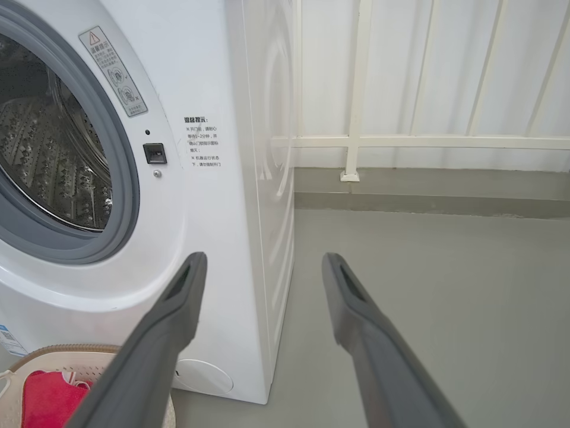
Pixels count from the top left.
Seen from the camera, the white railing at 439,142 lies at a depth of 115.4 cm.
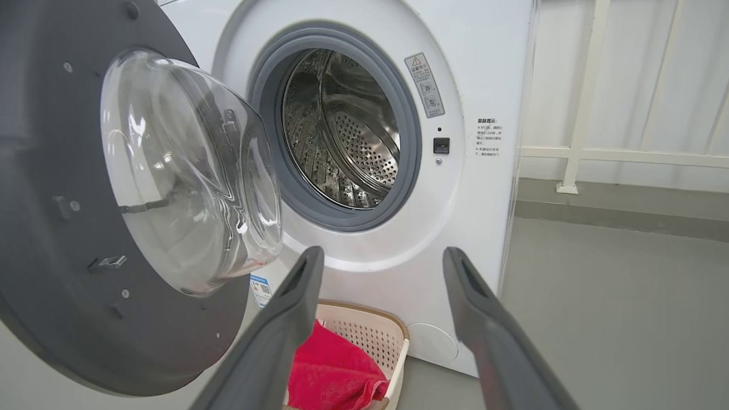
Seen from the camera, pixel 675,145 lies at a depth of 100.7 cm.
